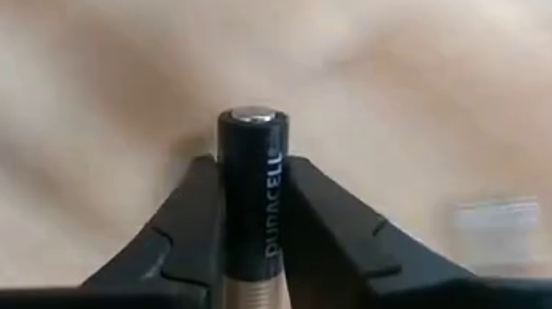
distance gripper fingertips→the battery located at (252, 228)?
1.6 cm
